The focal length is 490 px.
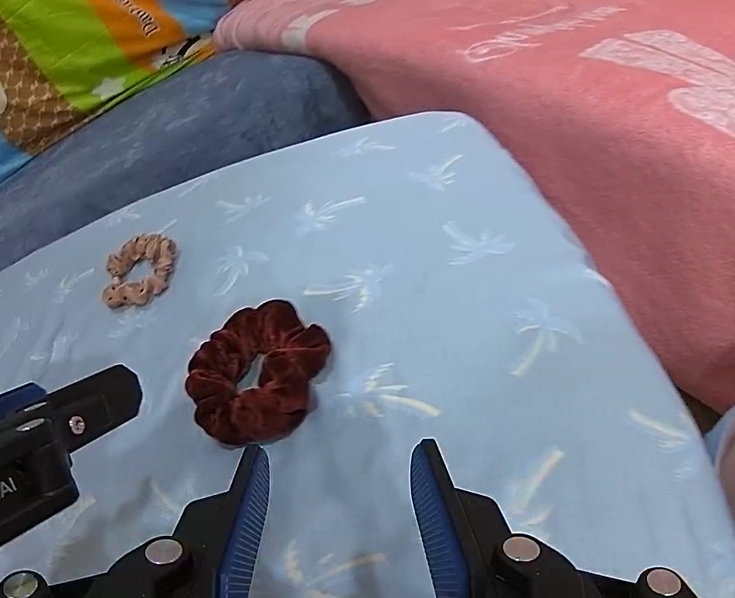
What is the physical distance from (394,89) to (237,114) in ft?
0.775

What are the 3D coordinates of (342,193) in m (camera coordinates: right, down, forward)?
(-0.019, -0.084, 0.382)

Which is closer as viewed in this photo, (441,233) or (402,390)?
(402,390)

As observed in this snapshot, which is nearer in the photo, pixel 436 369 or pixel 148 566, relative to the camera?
pixel 148 566

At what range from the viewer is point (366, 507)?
8.08 inches

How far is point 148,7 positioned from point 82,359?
0.800 meters

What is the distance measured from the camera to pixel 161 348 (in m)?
0.307

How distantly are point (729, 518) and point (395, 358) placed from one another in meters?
0.193

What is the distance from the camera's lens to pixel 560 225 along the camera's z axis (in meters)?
0.309

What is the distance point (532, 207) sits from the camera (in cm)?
32.5

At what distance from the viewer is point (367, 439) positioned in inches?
9.07

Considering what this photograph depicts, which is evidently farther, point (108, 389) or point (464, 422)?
point (464, 422)

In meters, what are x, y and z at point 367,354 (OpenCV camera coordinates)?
(0.000, 0.030, 0.267)

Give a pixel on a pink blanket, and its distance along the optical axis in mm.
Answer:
(690, 126), 289 mm

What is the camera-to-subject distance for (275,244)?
35.5cm

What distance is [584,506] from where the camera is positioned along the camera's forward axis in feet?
0.599

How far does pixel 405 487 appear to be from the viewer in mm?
209

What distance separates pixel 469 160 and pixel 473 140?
0.119 ft
